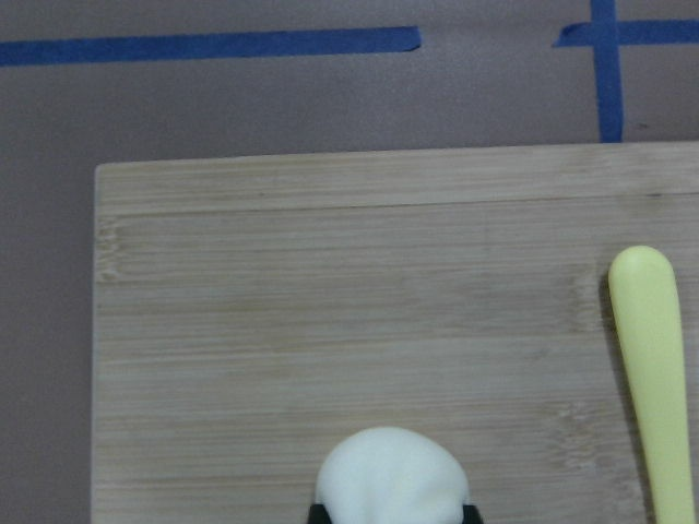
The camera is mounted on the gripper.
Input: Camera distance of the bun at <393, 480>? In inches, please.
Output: about 5.8 in
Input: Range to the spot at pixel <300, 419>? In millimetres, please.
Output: about 165 mm
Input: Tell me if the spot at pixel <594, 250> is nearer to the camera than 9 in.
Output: yes
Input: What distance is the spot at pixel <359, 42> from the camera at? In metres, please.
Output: about 0.194 m
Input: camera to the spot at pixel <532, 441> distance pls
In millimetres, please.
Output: about 165 mm
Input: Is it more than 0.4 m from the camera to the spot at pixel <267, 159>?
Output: no
